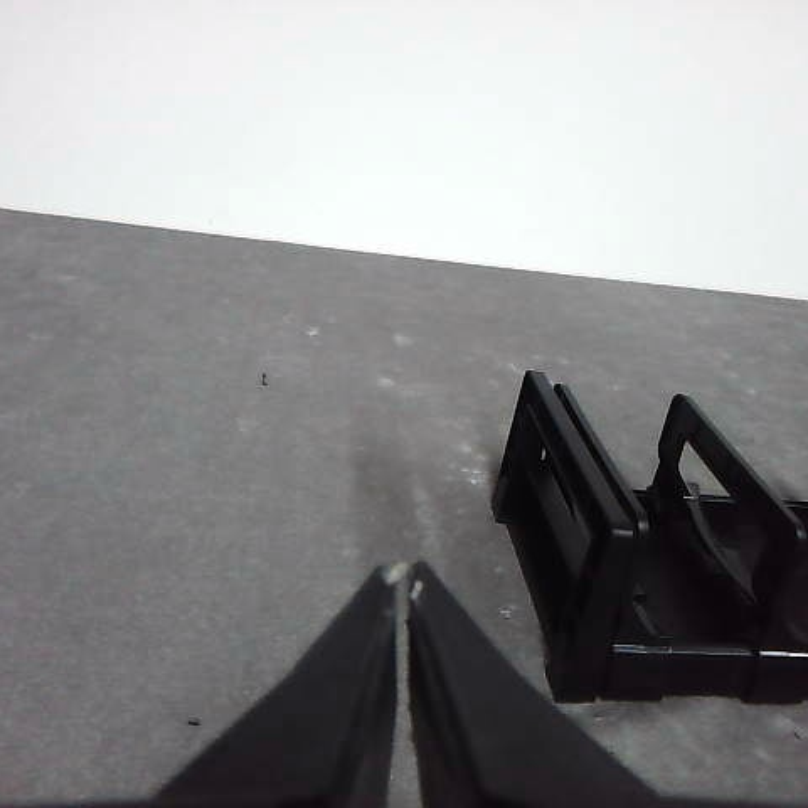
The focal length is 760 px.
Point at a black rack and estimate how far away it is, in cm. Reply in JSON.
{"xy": [672, 590], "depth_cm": 33.9}
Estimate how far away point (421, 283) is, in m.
0.668
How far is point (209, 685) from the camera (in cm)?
26.3
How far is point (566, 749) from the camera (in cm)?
7.3
